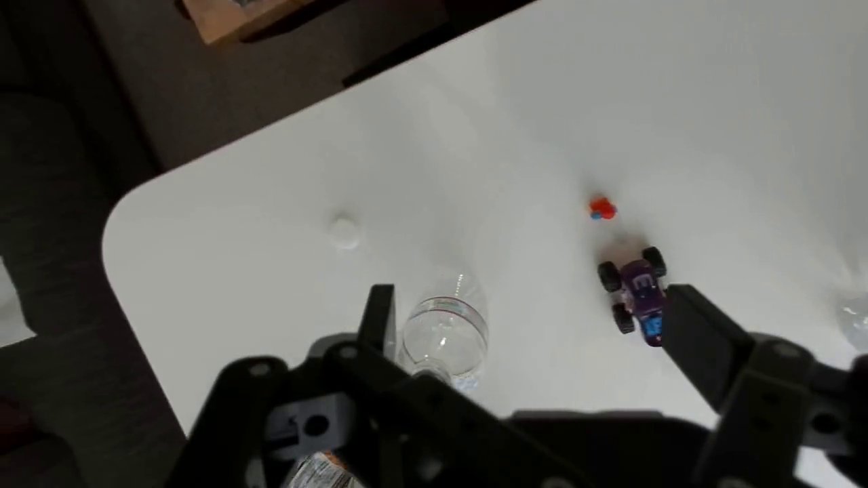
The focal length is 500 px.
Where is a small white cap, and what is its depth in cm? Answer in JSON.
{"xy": [345, 232], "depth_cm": 47.3}
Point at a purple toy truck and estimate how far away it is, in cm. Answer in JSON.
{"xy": [641, 291], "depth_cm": 41.0}
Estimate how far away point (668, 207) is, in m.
0.44
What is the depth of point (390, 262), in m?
0.47
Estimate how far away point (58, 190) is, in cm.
87.9
